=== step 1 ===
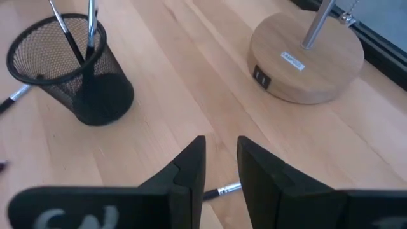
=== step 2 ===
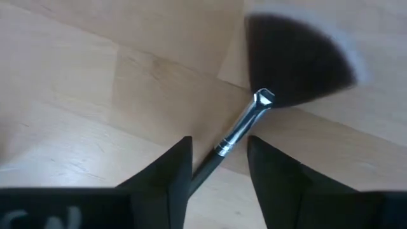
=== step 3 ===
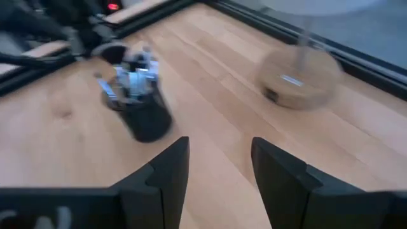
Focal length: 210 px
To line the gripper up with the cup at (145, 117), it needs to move 3.9 in to the left.
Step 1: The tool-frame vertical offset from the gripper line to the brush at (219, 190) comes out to 3.7 in down.
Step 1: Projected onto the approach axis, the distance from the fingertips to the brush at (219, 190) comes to 3.2 in.
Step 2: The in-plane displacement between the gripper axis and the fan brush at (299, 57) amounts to 0.8 in to the right and 2.0 in up.
